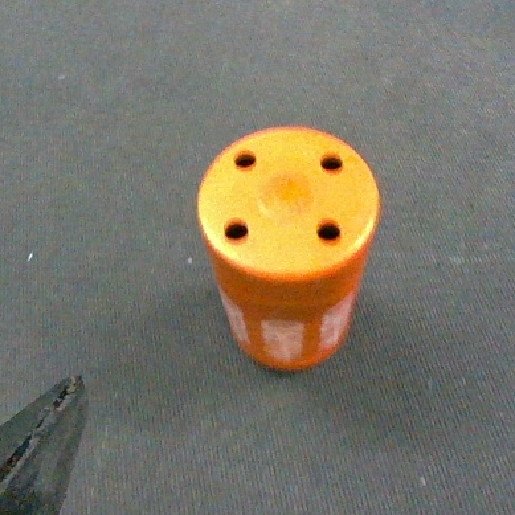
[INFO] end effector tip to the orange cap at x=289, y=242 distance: 31 millimetres
